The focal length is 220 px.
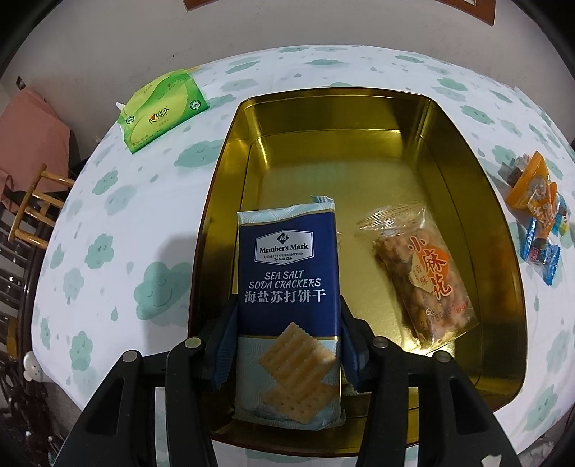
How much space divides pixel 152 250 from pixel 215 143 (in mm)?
131

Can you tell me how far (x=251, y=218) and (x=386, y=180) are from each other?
0.116 metres

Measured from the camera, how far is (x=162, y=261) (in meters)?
0.165

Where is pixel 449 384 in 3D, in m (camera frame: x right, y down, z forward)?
(0.055, 0.047, 0.047)

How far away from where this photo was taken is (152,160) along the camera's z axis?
231 mm

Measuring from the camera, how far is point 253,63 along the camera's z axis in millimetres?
321

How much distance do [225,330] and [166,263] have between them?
10.9 cm

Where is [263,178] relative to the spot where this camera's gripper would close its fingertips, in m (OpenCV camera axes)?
(-0.019, -0.090, 0.050)

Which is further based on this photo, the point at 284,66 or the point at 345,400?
the point at 284,66

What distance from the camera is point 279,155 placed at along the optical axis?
188 mm

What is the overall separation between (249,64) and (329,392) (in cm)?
48.8

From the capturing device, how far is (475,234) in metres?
0.114

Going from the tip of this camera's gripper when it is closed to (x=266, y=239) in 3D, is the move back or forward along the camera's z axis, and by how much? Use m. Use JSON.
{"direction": "back", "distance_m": 0.020}

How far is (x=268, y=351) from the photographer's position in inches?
3.59

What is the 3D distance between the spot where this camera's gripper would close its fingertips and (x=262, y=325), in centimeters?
3.6

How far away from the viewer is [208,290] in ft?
0.358

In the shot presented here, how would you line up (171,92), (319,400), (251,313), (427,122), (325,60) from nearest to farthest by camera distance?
(319,400)
(251,313)
(427,122)
(171,92)
(325,60)

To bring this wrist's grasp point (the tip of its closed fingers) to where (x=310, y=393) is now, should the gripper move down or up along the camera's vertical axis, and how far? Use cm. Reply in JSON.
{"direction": "down", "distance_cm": 3.1}

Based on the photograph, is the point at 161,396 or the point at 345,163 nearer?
the point at 161,396

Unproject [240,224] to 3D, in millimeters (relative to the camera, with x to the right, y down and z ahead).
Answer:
(-25, -11, 119)

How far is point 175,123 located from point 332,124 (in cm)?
21.7

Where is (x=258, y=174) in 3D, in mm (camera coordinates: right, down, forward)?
(-23, -59, 181)

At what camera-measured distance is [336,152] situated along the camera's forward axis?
0.180 m

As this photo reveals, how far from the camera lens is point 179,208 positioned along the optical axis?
18.5 cm

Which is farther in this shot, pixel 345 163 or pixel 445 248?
pixel 345 163

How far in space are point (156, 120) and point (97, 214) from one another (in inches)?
5.86

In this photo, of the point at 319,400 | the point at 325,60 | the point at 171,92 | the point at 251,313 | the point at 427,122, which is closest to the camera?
the point at 319,400
